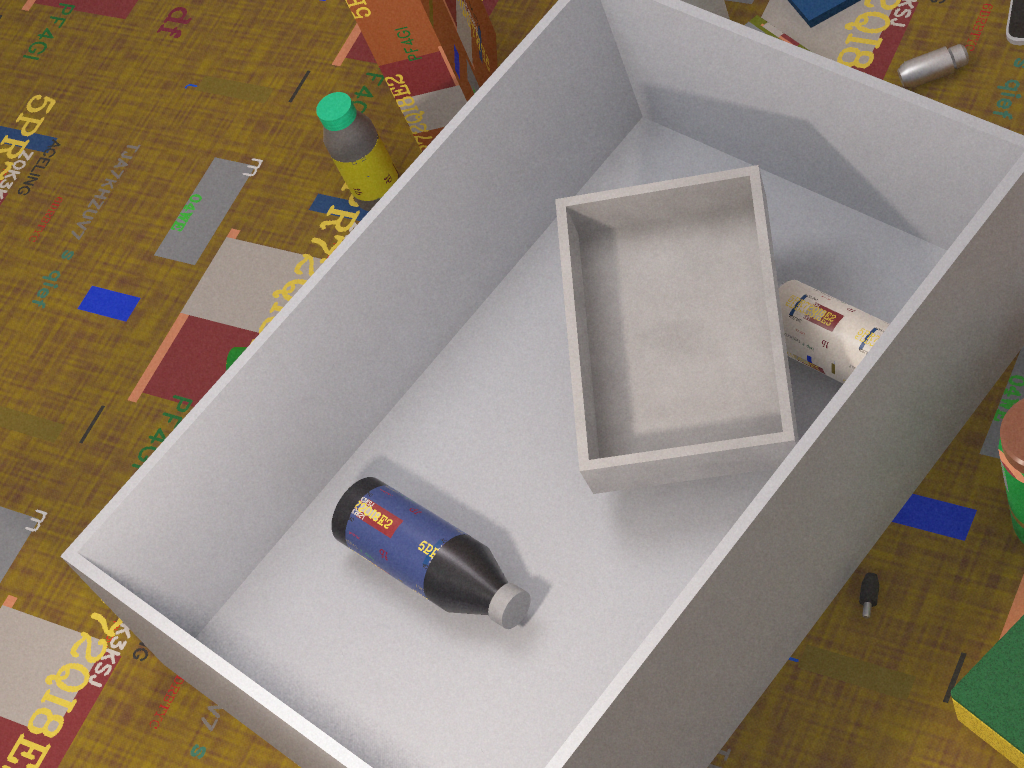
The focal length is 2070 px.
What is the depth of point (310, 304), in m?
1.492
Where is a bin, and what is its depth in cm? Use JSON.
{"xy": [675, 331], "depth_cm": 151.2}
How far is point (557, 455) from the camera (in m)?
1.550
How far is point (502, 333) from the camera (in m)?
1.629
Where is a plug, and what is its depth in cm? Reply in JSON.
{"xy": [932, 65], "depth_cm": 163.2}
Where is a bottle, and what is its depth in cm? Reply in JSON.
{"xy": [356, 149], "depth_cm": 168.1}
